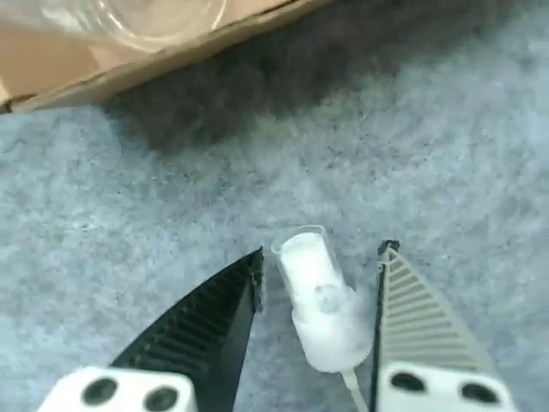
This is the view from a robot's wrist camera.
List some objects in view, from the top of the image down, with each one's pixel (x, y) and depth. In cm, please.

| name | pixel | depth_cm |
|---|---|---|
| clear plastic container | [144, 25] | 10.6 |
| brown cardboard box | [38, 70] | 8.5 |
| clear plastic container | [314, 281] | 12.0 |

